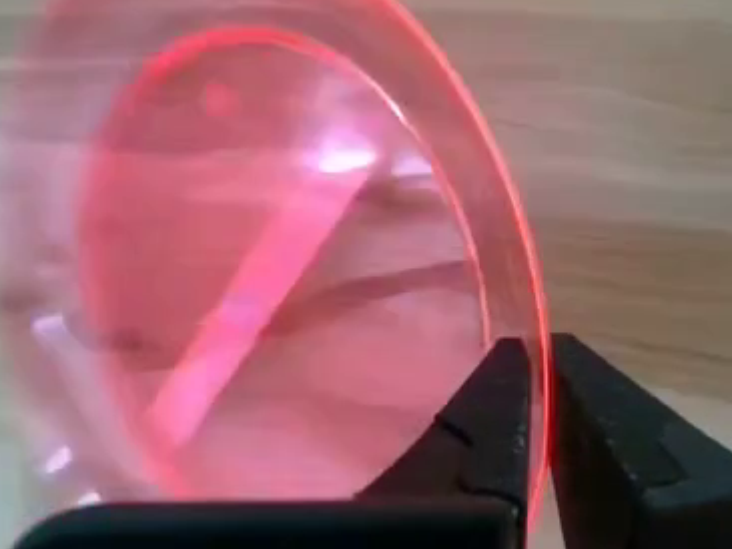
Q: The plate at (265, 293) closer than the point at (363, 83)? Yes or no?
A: No.
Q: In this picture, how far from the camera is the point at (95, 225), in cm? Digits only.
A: 18.3
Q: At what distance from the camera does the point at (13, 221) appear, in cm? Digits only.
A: 20.1
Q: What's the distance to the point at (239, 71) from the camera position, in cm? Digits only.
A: 15.0
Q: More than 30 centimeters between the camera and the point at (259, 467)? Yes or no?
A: No.
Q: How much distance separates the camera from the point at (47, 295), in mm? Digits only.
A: 200
